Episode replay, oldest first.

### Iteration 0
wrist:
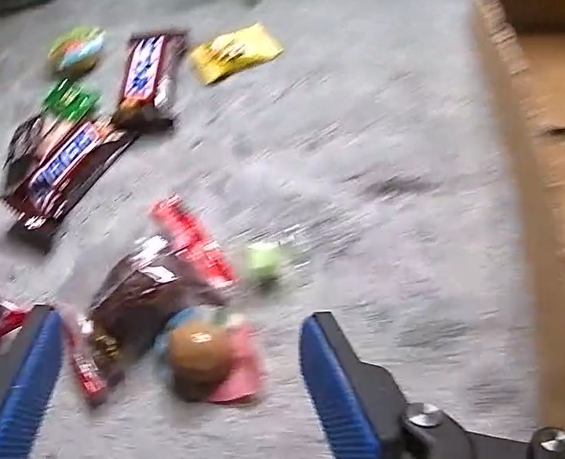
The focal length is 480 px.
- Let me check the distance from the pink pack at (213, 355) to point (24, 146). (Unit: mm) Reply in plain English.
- Roughly 182 mm.
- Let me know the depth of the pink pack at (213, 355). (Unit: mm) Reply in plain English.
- 189 mm.
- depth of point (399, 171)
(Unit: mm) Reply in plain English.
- The depth is 229 mm.
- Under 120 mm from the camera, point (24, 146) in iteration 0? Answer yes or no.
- no
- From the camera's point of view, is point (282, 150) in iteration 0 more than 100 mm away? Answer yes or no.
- yes

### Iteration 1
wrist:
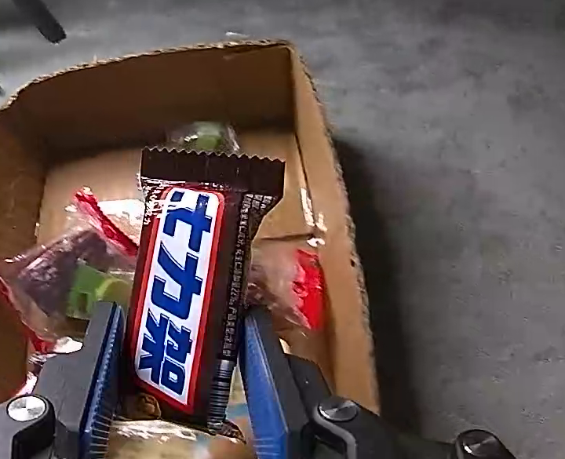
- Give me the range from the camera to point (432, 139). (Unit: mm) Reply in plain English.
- About 280 mm from the camera.
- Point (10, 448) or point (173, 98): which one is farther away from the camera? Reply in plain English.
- Point (173, 98) is deeper.
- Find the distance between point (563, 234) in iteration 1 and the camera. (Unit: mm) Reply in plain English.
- About 248 mm.
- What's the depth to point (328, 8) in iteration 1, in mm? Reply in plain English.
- Estimated at 339 mm.
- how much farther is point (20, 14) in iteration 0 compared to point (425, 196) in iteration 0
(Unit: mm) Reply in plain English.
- About 146 mm further away.
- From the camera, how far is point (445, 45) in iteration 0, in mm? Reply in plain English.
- 262 mm or so.
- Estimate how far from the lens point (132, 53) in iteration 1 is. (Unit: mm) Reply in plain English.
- Somewhere near 327 mm.
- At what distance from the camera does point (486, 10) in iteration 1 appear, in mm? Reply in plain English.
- I'd say 336 mm.
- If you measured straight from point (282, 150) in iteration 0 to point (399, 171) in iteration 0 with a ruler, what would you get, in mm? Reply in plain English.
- I get 61 mm.
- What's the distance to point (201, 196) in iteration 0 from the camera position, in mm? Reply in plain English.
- It's 241 mm away.
